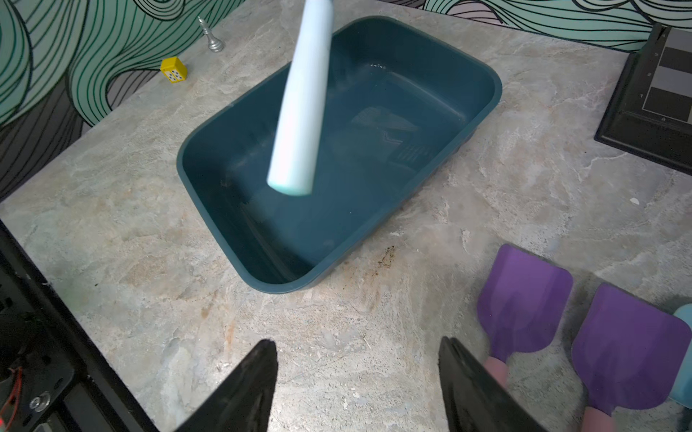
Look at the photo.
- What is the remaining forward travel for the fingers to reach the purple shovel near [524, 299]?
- approx. 11 cm
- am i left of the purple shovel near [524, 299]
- yep
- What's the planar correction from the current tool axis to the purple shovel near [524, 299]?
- right by 17 cm, then down by 8 cm
